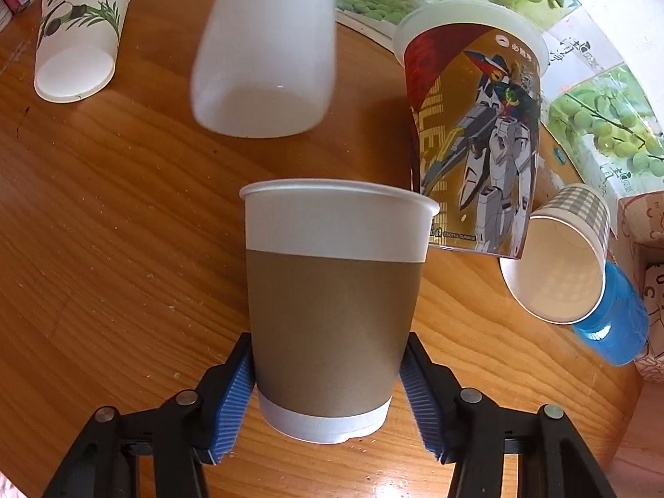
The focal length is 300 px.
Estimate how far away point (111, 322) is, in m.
0.12
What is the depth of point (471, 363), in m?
0.16
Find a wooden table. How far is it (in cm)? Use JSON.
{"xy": [85, 231], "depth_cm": 11.7}
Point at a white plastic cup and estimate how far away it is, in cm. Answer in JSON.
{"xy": [263, 53], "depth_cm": 8.9}
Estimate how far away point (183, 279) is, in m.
0.13
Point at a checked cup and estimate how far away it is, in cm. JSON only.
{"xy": [561, 260], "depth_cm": 13.4}
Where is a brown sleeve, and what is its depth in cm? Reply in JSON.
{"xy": [330, 312], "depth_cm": 8.0}
